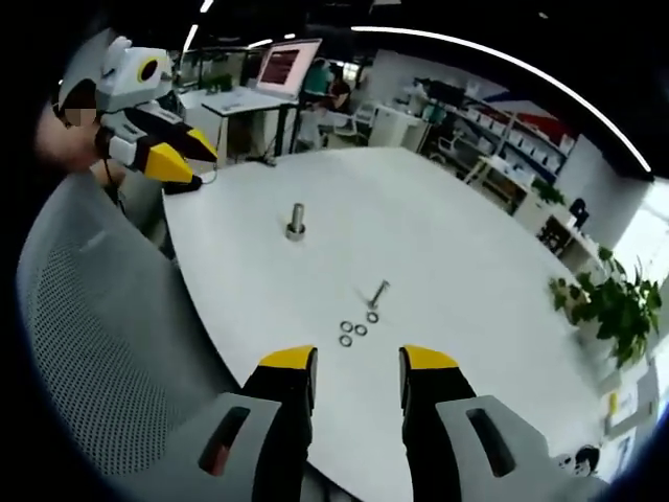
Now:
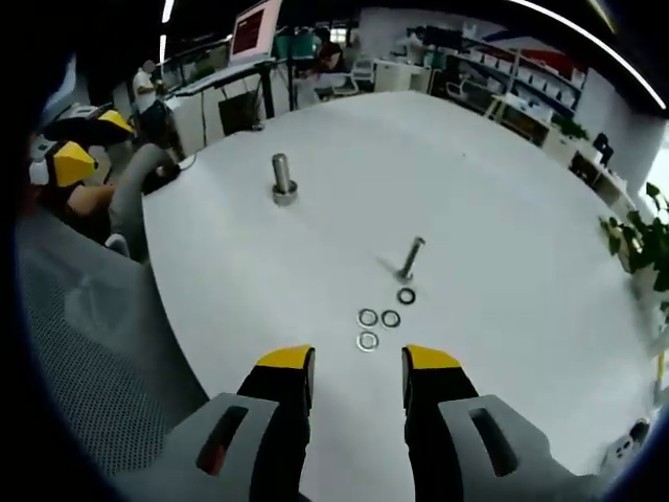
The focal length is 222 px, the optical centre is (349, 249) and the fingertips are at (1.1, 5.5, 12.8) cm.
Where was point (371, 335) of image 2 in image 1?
[348, 338]
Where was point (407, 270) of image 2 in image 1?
[374, 301]
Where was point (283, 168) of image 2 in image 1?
[299, 215]
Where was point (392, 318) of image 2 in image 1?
[362, 330]
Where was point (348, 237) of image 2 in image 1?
[338, 273]
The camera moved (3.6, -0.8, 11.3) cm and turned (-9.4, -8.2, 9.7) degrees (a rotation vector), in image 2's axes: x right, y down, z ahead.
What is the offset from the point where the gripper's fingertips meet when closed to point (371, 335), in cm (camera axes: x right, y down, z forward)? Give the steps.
In image 1: (348, 338)
Lens distortion: small
With the camera's turn undone = (348, 338) rotated by (9.4, 8.2, -9.7) degrees = (391, 295)
Disparity in y = 295 − 335 = -40 px
Pixels from centre = 295 − 249 = 46 px
Depth = (focal length × move down − pixels from centre × move ahead) ÷ disparity = (222 × (-0.8) − 46 × 11.3) ÷ (-40) = (-177.6 − 519.8) ÷ (-40) = -697.4 ÷ (-40) = 17.4 cm
Right of the camera ≈ 1.8 cm
Down from the camera ≈ 7.1 cm
From the fingertips = (right, down, depth) − fingertips = (1.8, 7.1, 17.4) − (1.1, 5.5, 12.8) = (0.7, 1.6, 4.6) cm
Between the fingers? no
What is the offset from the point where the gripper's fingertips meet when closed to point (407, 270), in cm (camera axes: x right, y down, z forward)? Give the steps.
In image 1: (374, 301)
Lens distortion: too large to triangulate
Estimated depth ≈ 20.6 cm
Right of the camera = (x − centre x) × depth ÷ focal length = (407 − 349) × 20.6 ÷ 222 = 5.4 cm
Down from the camera = (y − centre y) × depth ÷ focal length = (270 − 249) × 20.6 ÷ 222 = 1.9 cm
From the fingertips = (right, down, depth) − fingertips = (5.4, 1.9, 20.6) − (1.1, 5.5, 12.8) = (4.3, -3.6, 7.8) cm
Between the fingers? no
